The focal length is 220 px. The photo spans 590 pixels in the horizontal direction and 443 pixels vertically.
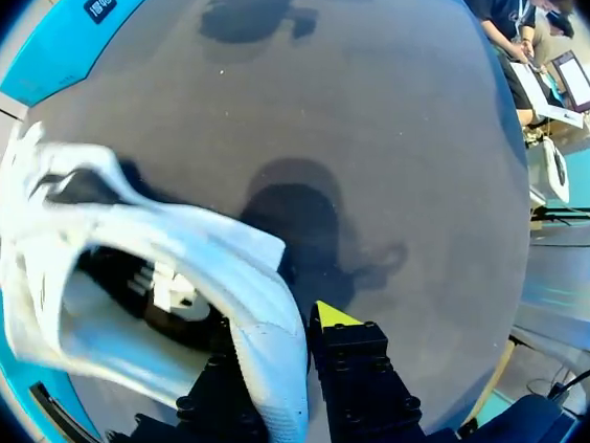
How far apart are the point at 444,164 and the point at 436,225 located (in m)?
0.06

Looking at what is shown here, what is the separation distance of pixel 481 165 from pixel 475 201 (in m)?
0.04

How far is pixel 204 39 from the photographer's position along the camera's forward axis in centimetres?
16.0

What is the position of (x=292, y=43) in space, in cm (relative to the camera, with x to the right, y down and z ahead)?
(-0.4, -17.1, 16.3)

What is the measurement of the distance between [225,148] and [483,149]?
262 mm

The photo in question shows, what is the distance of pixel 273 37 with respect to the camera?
0.16 m

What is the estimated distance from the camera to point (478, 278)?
16.1 centimetres

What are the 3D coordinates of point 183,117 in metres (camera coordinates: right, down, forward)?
(-0.095, -0.087, 0.156)

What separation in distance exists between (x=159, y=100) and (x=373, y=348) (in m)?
0.24

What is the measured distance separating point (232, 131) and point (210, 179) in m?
0.04

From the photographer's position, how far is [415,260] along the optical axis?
0.524 ft

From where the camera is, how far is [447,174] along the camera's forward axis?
16.4 centimetres

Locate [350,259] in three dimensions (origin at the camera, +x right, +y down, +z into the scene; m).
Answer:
(0.041, 0.028, 0.158)

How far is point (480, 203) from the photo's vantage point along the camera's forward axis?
0.539ft

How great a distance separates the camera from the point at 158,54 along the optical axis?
15.7 centimetres

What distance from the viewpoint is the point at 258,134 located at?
15.8 cm

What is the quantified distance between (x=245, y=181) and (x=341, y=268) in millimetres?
95

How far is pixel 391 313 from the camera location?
157mm
